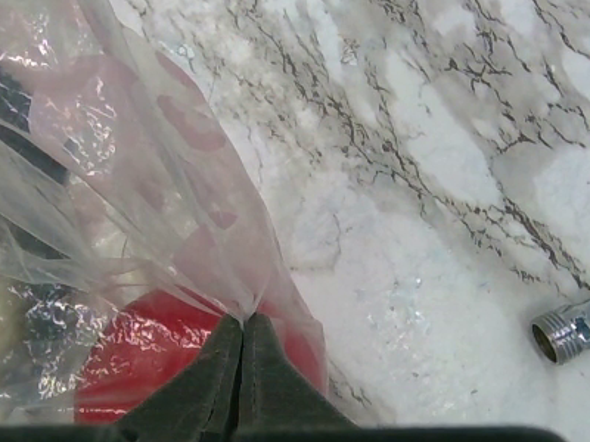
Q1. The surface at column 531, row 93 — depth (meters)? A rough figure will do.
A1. I'd estimate 0.24 m.

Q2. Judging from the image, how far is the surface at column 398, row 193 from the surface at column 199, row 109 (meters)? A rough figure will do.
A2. My estimate is 0.09 m.

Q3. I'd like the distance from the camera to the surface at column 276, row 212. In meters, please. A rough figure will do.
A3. The camera is 0.24 m from the surface at column 276, row 212.

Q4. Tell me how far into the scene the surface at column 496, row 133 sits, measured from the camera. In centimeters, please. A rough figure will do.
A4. Roughly 24 cm from the viewpoint.

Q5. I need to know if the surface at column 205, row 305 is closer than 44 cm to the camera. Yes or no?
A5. yes

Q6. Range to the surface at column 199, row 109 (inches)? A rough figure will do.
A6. 10 in, roughly.

